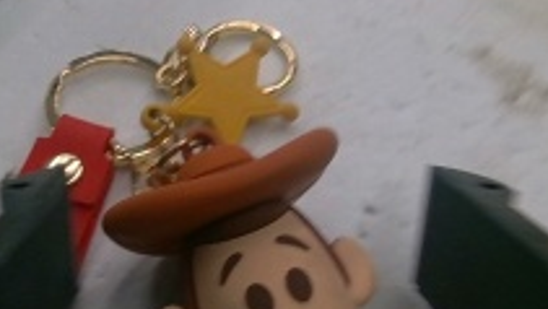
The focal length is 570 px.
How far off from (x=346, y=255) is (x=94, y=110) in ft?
0.215

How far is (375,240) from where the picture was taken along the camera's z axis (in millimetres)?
115

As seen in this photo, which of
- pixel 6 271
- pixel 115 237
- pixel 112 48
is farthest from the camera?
pixel 112 48

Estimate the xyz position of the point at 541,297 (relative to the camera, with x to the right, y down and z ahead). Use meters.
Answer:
(0.031, 0.017, 0.070)

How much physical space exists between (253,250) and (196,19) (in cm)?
7.9

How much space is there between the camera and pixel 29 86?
0.125 meters

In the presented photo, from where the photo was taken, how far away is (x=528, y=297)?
7.2 cm

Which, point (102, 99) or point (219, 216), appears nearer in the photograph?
point (219, 216)

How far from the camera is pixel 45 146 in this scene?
10.9 centimetres

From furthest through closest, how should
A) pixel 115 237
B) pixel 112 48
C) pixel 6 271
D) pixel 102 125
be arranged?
pixel 112 48 > pixel 102 125 > pixel 115 237 > pixel 6 271

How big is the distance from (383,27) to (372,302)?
2.86 inches

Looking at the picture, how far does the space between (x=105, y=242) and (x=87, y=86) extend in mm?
40

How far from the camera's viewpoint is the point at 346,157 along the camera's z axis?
125 mm

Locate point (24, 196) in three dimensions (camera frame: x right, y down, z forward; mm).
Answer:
(-37, 6, 79)

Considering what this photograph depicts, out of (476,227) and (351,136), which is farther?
(351,136)

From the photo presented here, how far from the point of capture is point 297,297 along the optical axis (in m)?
0.081

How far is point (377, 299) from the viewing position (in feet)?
0.354

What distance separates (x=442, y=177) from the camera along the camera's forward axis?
91mm

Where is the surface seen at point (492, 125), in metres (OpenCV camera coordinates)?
(0.048, -0.006, 0.135)

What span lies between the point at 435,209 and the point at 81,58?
0.085m

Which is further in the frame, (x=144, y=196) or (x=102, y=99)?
(x=102, y=99)

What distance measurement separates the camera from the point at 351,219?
11.7cm
